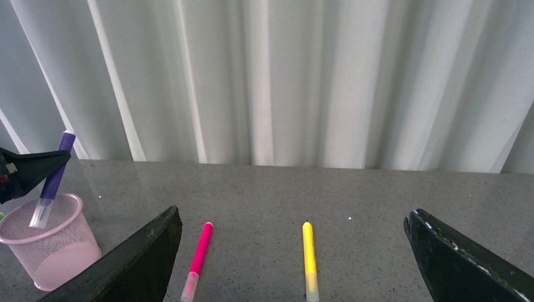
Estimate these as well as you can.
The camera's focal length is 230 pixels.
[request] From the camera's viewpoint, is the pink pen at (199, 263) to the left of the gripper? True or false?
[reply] True.
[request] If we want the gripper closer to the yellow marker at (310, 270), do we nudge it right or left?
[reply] Right.
